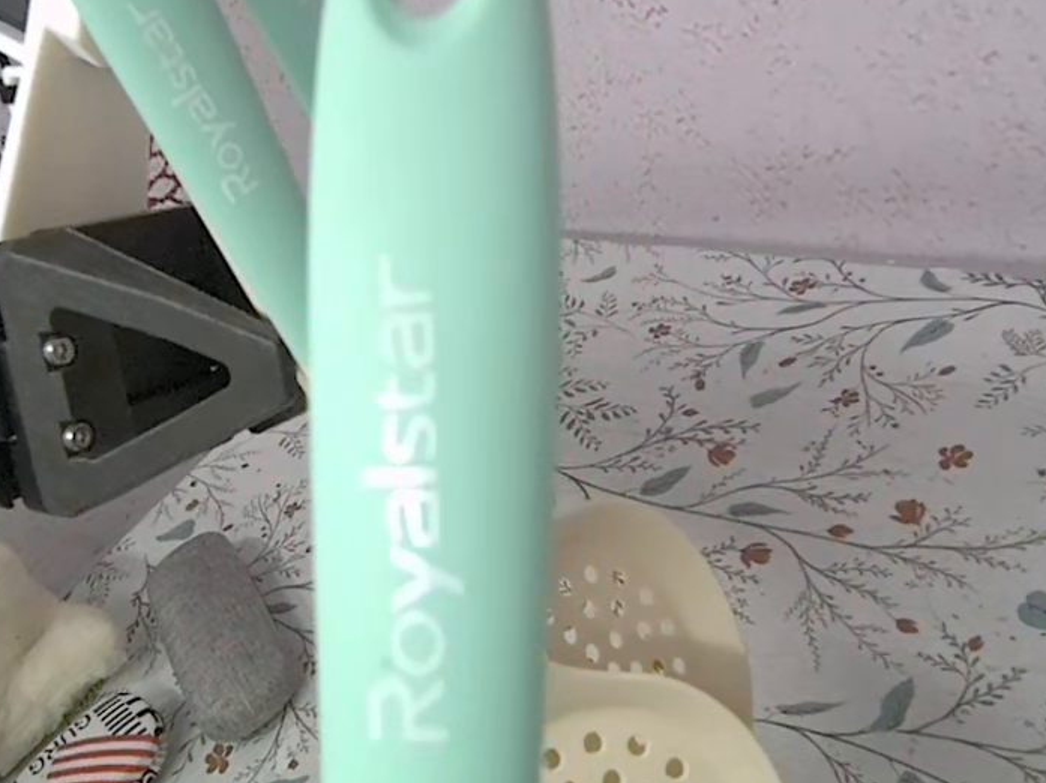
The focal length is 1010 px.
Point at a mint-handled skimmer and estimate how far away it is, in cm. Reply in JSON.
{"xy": [432, 123], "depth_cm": 6.3}
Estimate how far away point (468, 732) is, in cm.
6.9
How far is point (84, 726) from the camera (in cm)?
56.3
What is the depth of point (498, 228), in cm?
6.4
